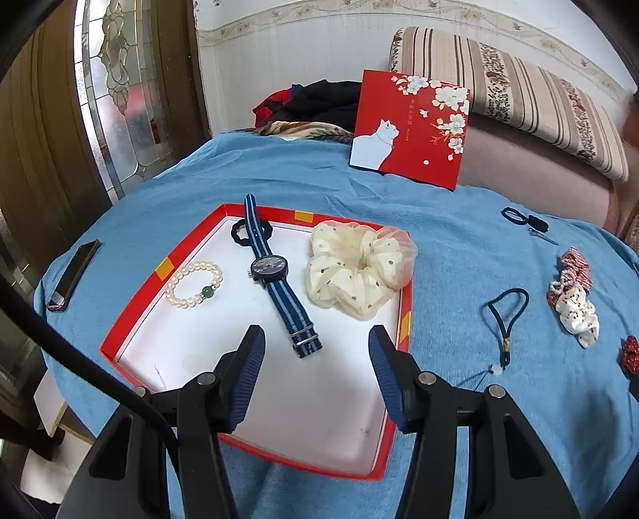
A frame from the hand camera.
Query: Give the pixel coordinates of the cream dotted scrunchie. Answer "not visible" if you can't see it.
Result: (x=358, y=268)
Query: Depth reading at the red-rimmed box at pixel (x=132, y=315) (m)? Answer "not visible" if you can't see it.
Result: 0.202 m
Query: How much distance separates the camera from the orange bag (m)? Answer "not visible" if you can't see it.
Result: not visible
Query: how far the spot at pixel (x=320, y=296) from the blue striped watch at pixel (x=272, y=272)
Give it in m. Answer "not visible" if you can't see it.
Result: 0.052 m
